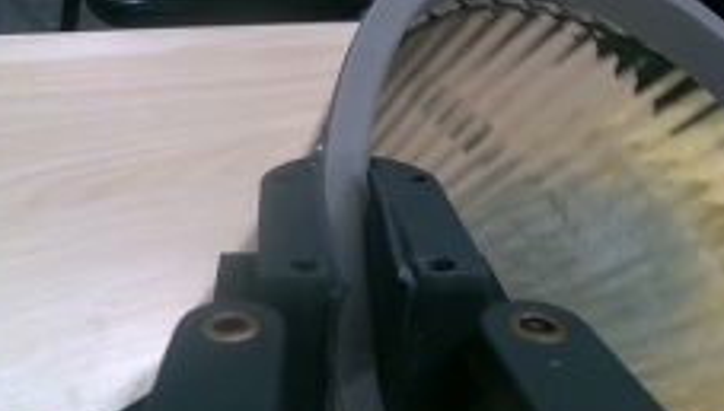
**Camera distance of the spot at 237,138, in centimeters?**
43.9

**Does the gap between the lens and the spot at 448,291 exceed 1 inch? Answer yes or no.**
yes

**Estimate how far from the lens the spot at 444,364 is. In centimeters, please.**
8.1

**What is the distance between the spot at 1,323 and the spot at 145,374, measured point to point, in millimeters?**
75

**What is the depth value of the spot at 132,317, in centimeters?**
35.4

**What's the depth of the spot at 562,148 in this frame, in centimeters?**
21.7

